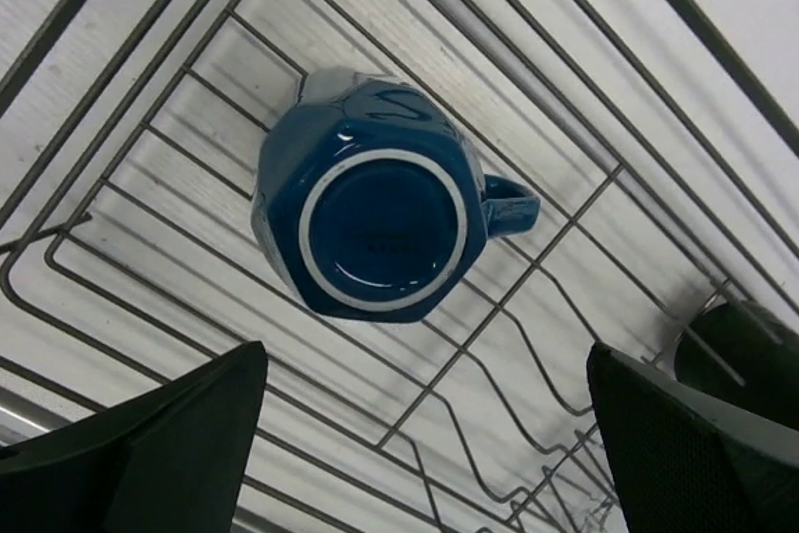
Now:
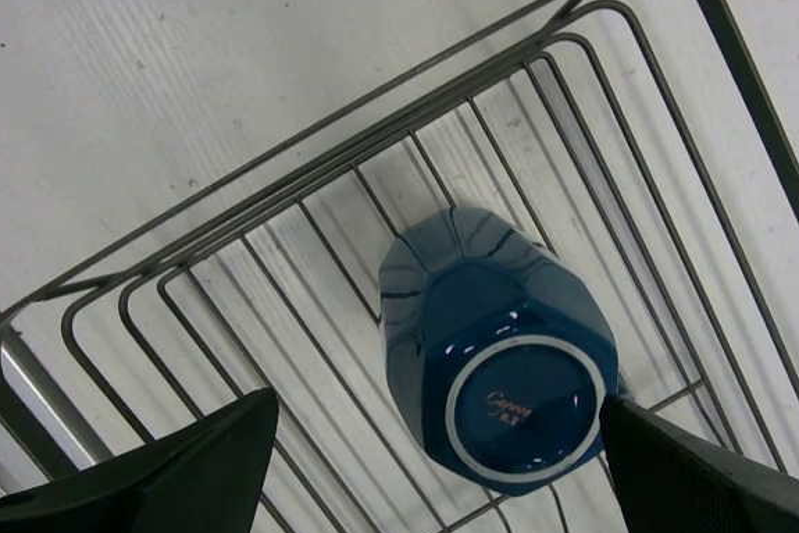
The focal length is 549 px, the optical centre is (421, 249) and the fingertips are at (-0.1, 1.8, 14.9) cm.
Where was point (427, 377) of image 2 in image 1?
[275, 230]
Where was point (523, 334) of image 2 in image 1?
[352, 155]
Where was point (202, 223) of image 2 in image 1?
[61, 180]
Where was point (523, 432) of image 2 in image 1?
[393, 255]
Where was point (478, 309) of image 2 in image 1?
[305, 145]
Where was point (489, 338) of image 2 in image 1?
[321, 169]
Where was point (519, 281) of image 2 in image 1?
[339, 106]
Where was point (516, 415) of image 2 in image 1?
[380, 240]
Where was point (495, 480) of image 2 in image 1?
[383, 311]
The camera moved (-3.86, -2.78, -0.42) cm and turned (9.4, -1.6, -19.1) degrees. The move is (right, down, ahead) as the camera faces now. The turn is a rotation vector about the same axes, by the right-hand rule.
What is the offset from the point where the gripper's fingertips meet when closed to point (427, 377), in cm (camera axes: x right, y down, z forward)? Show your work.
Same point in image 1: (275, 230)
Lens distortion: small
Without the rotation = (275, 230) rotated by (-9.4, 1.6, 19.1) degrees = (290, 274)
Parallax in x = 290 - 427 = -137 px
Pixels from centre = 290 - 421 = -131 px
Depth = (focal length * move right - pixels from centre * move ahead) / parallax = (549 * (-3.86) - (-131) * (-0.42)) / (-137) = (-2119.14 - 55.02) / (-137) = -2174.16 / (-137) = 15.9 cm
Right of the camera = (x - centre x) * depth / focal length = (427 - 421) * 15.9 / 549 = 0.2 cm
Down from the camera = (y - centre y) * depth / focal length = (377 - 249) * 15.9 / 549 = 3.7 cm
From the fingertips = (right, down, depth) - fingertips = (0.2, 3.7, 15.9) - (-0.1, 1.8, 14.9) = (0.3, 1.9, 1.0) cm
Would closing now pinch that exact spot? no
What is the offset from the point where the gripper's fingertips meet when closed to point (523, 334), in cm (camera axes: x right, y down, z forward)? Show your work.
Same point in image 1: (352, 155)
Lens distortion: small
Without the rotation = (352, 155) rotated by (-9.4, 1.6, 19.1) degrees = (387, 230)
Parallax in x = 387 - 523 = -136 px
Pixels from centre = 387 - 421 = -34 px
Depth = (focal length * move right - pixels from centre * move ahead) / parallax = (549 * (-3.86) - (-34) * (-0.42)) / (-136) = (-2119.14 - 14.28) / (-136) = -2133.42 / (-136) = 15.7 cm
Right of the camera = (x - centre x) * depth / focal length = (523 - 421) * 15.7 / 549 = 2.9 cm
Down from the camera = (y - centre y) * depth / focal length = (334 - 249) * 15.7 / 549 = 2.4 cm
From the fingertips = (right, down, depth) - fingertips = (2.9, 2.4, 15.7) - (-0.1, 1.8, 14.9) = (3.0, 0.6, 0.8) cm
Would closing now pinch that exact spot? maybe
